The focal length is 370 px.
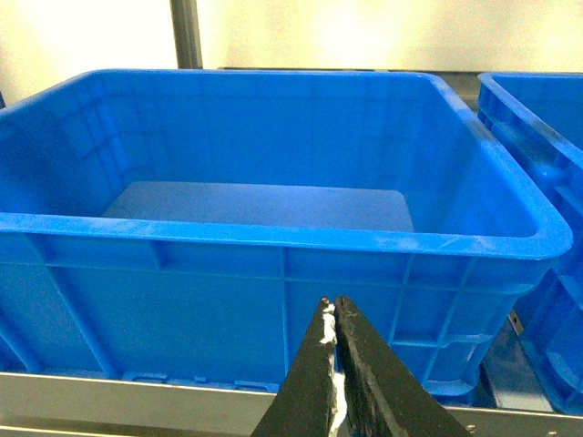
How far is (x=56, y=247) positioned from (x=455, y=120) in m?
0.315

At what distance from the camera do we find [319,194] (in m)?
0.497

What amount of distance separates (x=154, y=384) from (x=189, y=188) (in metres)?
0.304

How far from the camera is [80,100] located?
42.0cm

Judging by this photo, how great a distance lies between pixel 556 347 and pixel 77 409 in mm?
378

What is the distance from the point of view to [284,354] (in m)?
0.237

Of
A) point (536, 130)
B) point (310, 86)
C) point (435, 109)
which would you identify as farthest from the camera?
point (310, 86)

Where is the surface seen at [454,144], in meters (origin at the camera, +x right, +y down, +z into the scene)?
(0.138, -0.070, 0.323)

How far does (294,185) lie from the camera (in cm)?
51.6

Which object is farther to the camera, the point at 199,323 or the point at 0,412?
the point at 0,412

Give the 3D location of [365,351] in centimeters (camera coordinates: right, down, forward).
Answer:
(1.4, 2.7, 7.6)

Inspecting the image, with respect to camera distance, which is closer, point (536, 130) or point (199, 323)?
point (199, 323)

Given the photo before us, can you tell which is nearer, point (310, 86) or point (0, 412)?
point (0, 412)

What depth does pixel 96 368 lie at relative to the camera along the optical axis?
0.913 feet

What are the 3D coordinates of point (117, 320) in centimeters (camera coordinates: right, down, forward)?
(-11.9, 6.4, 24.0)

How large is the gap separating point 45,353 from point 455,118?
15.16 inches

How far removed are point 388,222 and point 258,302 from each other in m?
0.273

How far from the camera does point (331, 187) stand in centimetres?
51.1

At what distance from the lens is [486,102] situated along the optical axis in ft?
1.286

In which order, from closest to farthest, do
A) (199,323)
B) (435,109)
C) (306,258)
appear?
(306,258) → (199,323) → (435,109)

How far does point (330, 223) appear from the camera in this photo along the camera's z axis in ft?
1.476

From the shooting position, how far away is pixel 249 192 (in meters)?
0.508

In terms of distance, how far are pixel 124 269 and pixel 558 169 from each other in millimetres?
295
